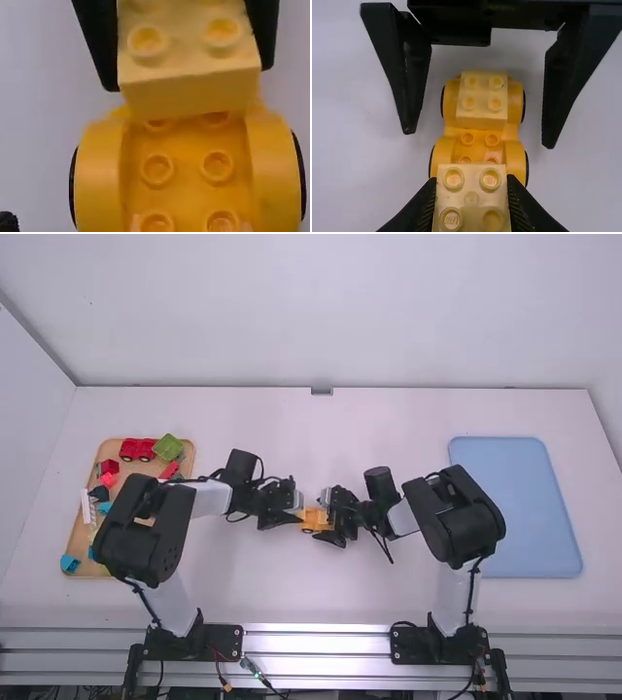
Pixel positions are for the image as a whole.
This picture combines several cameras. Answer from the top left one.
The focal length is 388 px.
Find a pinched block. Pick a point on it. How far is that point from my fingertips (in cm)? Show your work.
Where the fingertips would meet: pixel (199, 231), depth ≈ 9.5 cm
Pinched block: pixel (186, 17), depth ≈ 9.3 cm
Ahead = object depth - fingertip depth = 9.3 - 9.5 = -0.2 cm
Right of the fingertips ≈ -0.3 cm
Down from the fingertips ≈ -5.2 cm
Total distance = √(ahead² + right² + down²) = √((-0.2)² + (-0.3)² + (-5.2)²) = 5.2 cm
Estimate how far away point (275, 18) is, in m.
0.092
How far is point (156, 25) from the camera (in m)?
0.090
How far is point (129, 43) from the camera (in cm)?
8.7
